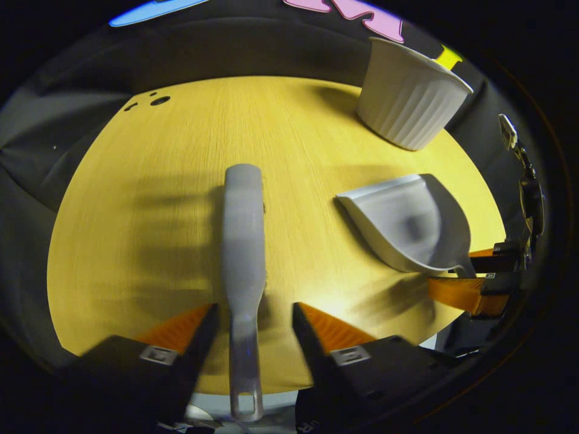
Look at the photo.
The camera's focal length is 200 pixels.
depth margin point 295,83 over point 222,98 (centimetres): 7.7
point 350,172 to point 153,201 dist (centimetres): 28.2
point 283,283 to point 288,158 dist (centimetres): 19.1
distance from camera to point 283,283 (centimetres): 19.2
